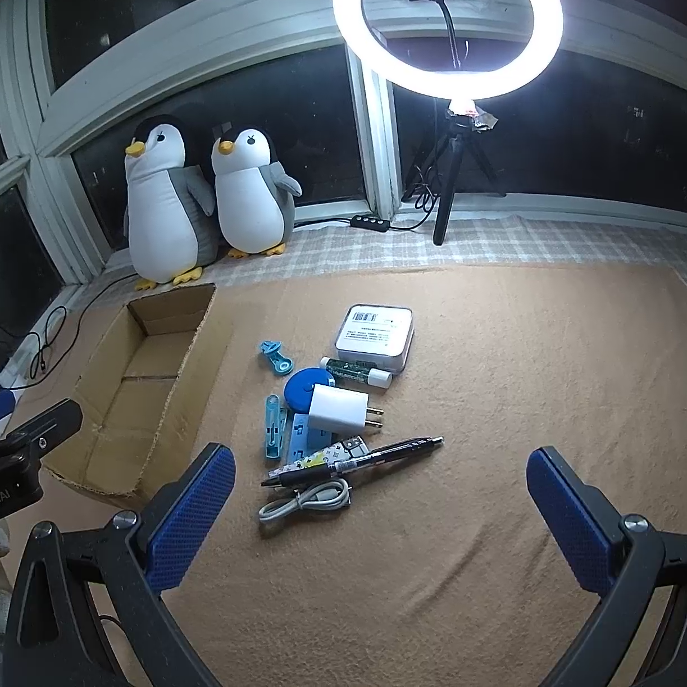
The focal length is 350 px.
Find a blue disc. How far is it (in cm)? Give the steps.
Position in the image: (301, 391)
Edge pixels: (287, 406), (325, 369)
Apparent span = sqrt((325 - 287)^2 + (406 - 369)^2) = 53 px
Physical span: about 5.0 cm
Distance from the camera = focal length * physical span / apparent span = 350 * 5.0 / 53 = 33.0 cm
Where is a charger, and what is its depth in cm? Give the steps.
Position in the image: (341, 409)
Edge pixels: (342, 435), (350, 390)
Apparent span = sqrt((350 - 342)^2 + (435 - 390)^2) = 46 px
Physical span: about 3.9 cm
Distance from the camera = focal length * physical span / apparent span = 350 * 3.9 / 46 = 29.7 cm
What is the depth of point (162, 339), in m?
0.408
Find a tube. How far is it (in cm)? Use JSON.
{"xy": [357, 371], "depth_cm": 32.2}
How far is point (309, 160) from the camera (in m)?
0.536
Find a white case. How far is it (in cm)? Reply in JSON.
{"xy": [374, 336], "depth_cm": 33.7}
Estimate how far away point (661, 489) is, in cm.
20.6
